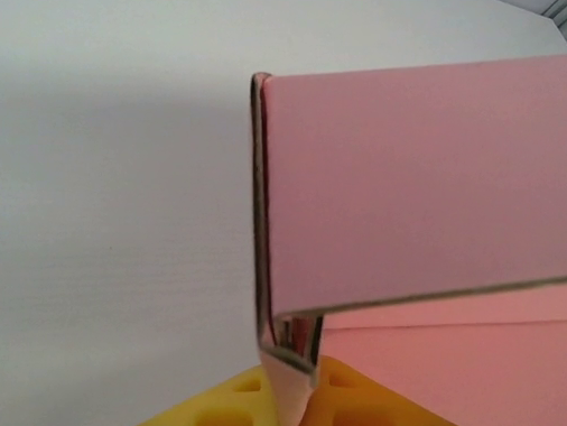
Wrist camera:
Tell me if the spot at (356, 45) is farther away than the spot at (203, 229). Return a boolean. true
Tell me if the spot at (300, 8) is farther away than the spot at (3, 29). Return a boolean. true
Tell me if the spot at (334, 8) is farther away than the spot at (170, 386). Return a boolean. true
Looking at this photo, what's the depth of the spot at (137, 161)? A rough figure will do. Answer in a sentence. The spot at (137, 161) sits 25 centimetres from the camera.
